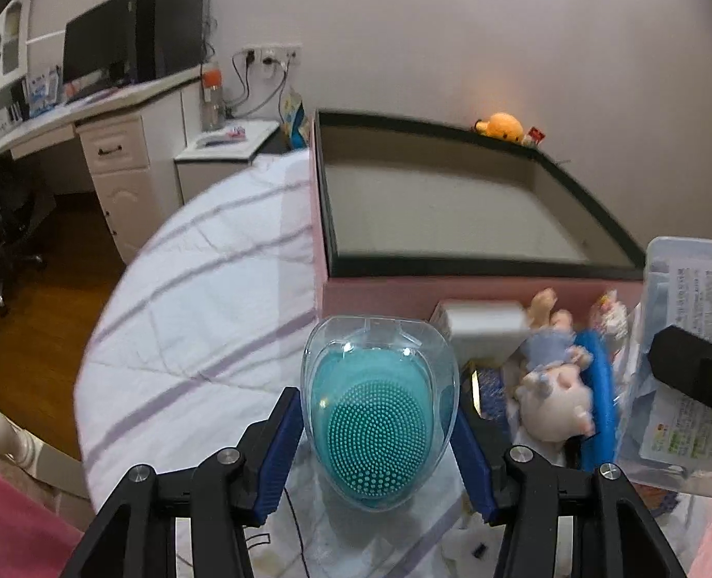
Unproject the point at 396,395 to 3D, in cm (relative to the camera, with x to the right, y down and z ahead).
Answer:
(1.2, 3.1, 9.0)

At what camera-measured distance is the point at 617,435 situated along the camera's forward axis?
0.109 metres

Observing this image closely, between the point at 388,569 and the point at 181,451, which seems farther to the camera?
the point at 181,451

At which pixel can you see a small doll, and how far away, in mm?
(555, 380), 128 mm

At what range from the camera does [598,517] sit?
0.043m

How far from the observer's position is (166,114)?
80.1 centimetres

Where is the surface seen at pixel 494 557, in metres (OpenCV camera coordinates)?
(0.048, 0.095, 0.075)

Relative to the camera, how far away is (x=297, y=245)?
0.220 metres

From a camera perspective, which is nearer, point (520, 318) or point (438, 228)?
point (520, 318)

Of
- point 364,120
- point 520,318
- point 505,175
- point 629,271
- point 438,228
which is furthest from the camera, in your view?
point 505,175

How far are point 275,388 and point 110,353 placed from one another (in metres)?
0.103

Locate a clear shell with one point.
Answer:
(376, 411)

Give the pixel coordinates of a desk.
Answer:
(110,142)

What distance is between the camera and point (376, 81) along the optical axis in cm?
106.4

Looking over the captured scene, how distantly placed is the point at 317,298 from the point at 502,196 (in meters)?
0.262

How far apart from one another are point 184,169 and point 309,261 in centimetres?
103.2

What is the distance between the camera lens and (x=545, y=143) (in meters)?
1.148

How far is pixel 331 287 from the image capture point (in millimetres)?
140

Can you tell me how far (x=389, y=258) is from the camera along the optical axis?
136 millimetres

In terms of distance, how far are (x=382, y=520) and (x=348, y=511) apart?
1.5 cm

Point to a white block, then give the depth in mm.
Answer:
(485,326), 145 mm
